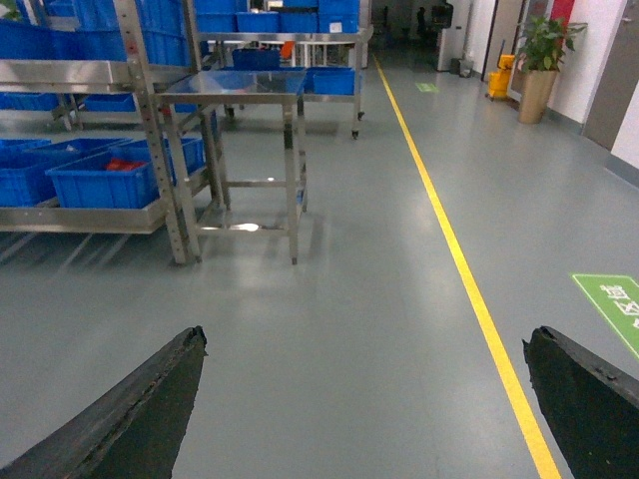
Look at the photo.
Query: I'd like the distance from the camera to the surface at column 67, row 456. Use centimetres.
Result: approx. 6.1 centimetres
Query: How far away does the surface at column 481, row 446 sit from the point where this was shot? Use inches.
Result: approx. 44.2 inches
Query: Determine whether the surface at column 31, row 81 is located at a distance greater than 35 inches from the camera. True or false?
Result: true
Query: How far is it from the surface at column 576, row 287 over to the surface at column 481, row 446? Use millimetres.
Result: approx. 1003 millimetres
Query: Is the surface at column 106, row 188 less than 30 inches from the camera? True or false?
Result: false
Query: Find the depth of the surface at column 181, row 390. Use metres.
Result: approx. 0.087 metres
